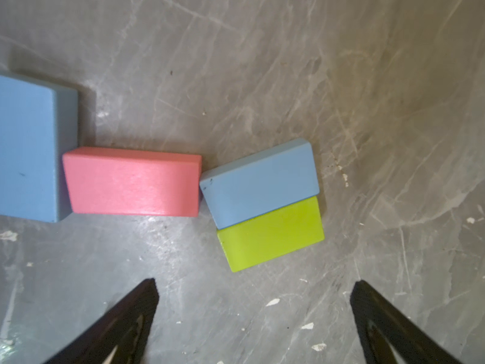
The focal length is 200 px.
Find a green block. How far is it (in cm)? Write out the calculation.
Position in the image: (273, 239)
Endpoints: (224, 252), (320, 218)
Size in the image = √((320 − 224)² + (252 − 218)²) = 102 px
Actual size ≈ 6.0 cm
Distance = focal length × actual size ÷ size in the image = 200 × 6.0 ÷ 102 = 11.8 cm
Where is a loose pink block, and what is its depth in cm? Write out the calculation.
Position in the image: (131, 183)
Endpoints: (65, 179), (199, 184)
Size in the image = √((199 − 65)² + (184 − 179)²) = 134 px
Actual size ≈ 6.3 cm
Distance = focal length × actual size ÷ size in the image = 200 × 6.3 ÷ 134 = 9.4 cm
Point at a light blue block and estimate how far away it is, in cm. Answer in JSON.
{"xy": [260, 183], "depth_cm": 10.8}
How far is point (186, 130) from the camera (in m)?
0.11
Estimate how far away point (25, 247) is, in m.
0.12
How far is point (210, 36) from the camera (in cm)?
9.7
